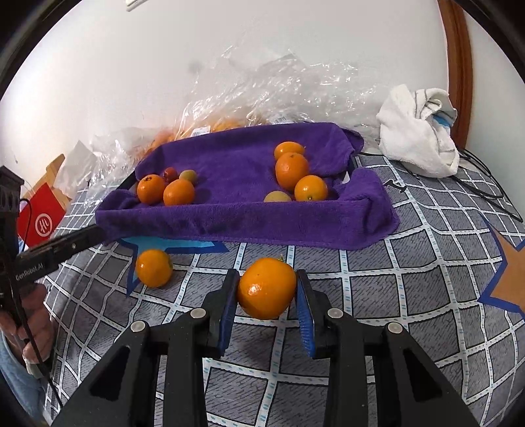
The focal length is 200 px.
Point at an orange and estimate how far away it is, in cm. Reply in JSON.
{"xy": [266, 286], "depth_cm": 9.8}
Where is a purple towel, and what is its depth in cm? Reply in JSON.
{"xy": [234, 163], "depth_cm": 28.6}
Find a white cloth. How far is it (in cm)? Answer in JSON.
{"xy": [416, 120], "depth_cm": 18.3}
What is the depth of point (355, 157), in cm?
25.6
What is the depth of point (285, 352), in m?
0.105
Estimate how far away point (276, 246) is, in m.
0.171
